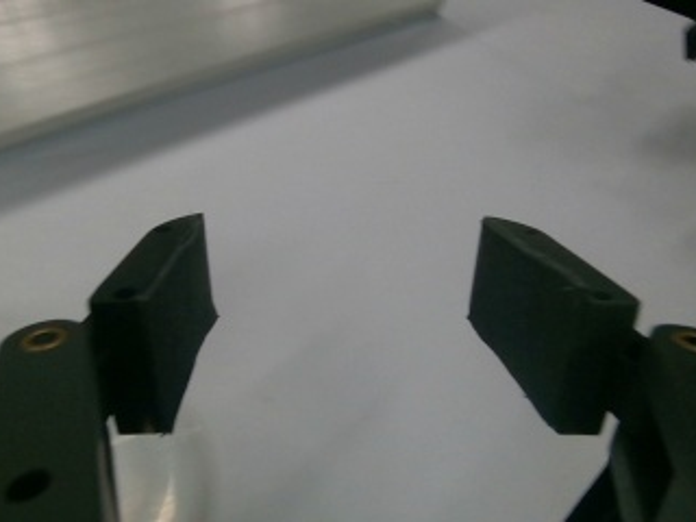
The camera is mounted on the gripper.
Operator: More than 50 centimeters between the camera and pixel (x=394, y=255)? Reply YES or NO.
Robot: NO
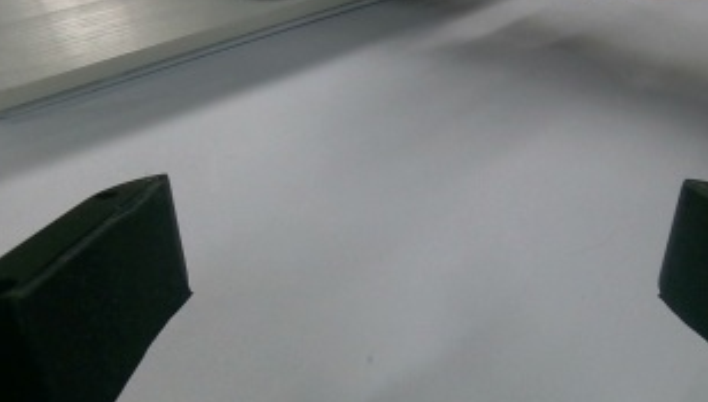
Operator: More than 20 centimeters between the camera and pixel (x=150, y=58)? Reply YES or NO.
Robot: YES
